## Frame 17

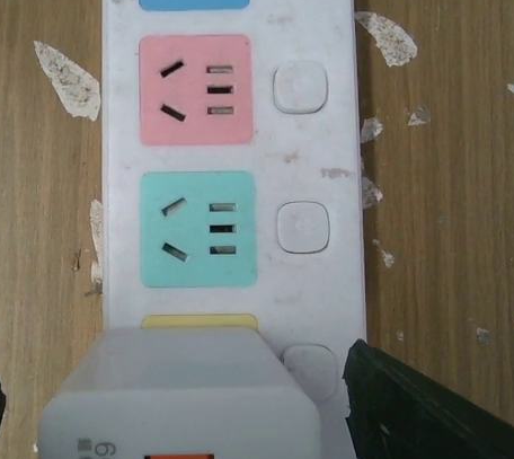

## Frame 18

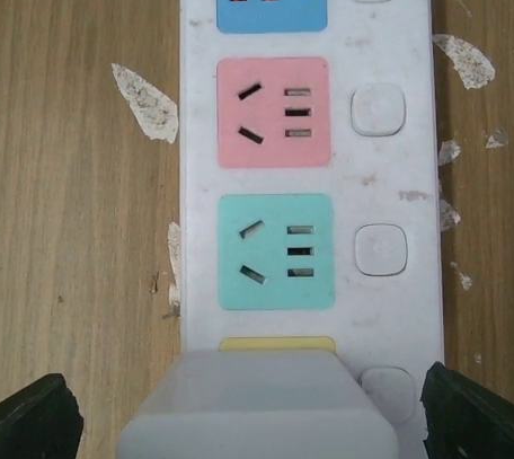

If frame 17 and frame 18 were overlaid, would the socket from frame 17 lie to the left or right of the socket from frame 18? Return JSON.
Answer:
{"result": "left"}
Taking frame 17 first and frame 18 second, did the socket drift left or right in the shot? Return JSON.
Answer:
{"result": "right"}
